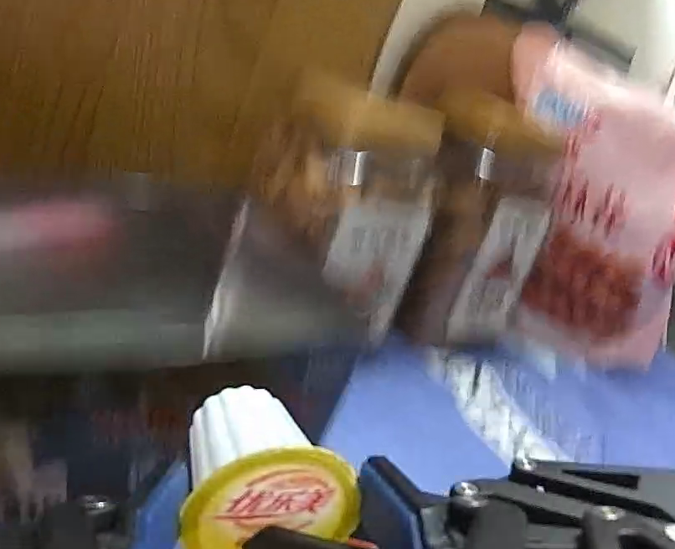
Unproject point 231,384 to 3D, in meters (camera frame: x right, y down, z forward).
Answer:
(-0.039, 0.040, 0.225)

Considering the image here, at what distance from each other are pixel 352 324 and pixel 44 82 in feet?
0.689

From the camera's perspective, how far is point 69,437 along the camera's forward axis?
0.631 feet

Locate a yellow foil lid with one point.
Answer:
(258, 482)

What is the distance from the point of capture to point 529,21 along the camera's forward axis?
0.452 m

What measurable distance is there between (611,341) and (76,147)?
439 mm

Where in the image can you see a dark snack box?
(66, 404)

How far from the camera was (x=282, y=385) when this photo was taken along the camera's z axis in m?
0.243

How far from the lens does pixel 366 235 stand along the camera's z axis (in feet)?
1.123

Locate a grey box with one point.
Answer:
(33, 270)

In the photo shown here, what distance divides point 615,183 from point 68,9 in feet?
1.269

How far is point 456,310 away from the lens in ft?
1.339

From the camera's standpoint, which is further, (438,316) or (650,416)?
(650,416)

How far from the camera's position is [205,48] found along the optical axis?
0.340 metres

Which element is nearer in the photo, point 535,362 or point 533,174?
point 533,174

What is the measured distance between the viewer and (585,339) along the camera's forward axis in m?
0.491

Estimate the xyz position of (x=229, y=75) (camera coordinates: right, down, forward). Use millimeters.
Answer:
(-63, -121, 360)

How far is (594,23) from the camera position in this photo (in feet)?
1.635

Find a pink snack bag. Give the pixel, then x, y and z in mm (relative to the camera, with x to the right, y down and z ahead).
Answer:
(612,229), at (211, -37, 446)

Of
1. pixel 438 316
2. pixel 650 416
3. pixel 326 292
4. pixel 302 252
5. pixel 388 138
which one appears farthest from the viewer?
pixel 650 416

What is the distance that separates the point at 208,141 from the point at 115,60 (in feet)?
0.271
